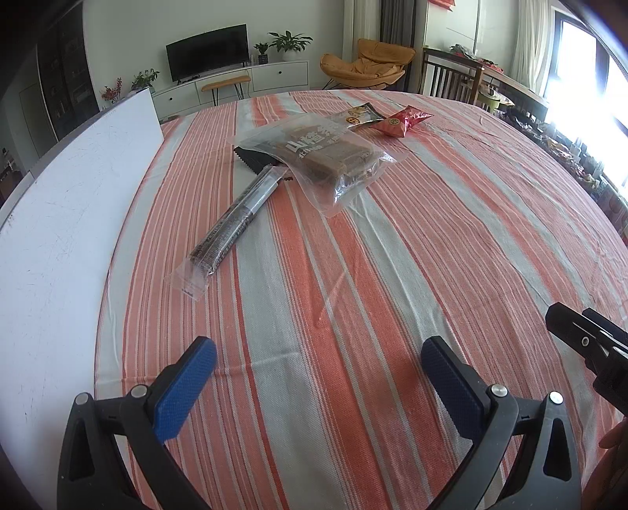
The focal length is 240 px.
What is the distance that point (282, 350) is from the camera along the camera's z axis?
111 millimetres

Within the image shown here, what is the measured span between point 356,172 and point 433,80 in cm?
235.9

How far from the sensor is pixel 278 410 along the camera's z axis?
0.094 m

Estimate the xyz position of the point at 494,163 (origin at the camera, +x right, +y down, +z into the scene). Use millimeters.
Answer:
(241, -145, 240)

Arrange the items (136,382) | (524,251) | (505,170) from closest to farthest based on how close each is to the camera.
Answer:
(136,382), (524,251), (505,170)

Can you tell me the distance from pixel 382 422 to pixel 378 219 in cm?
12.8

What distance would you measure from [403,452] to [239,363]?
3.48 inches

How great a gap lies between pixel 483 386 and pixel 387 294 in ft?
0.244

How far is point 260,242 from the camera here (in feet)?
0.495

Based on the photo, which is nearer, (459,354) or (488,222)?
(459,354)

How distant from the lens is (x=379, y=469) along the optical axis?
7.6 centimetres

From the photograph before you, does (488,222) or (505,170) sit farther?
(505,170)

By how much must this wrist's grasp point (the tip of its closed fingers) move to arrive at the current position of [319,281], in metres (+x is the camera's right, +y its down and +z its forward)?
(0.002, -0.028, 0.004)

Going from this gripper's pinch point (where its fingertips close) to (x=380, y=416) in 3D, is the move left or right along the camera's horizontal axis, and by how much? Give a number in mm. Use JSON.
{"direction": "right", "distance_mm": 28}

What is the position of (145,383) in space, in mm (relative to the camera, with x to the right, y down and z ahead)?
(-93, 61, 96)

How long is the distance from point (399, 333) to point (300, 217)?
0.329 ft

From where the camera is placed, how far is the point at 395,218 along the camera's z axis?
0.542 ft

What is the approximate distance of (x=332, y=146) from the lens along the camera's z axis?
185 millimetres

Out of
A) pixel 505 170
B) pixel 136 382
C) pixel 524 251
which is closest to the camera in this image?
pixel 136 382

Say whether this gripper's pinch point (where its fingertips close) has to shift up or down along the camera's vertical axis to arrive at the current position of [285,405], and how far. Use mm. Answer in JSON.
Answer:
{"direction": "down", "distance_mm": 26}

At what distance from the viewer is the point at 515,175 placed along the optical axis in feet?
0.747

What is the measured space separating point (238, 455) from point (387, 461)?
0.217ft

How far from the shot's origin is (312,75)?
1.977 m

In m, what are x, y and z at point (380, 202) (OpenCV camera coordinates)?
(0.049, -0.052, 0.176)

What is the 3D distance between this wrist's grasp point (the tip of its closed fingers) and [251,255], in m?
0.062

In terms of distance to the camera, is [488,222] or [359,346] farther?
[488,222]

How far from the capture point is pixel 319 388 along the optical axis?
0.330 feet
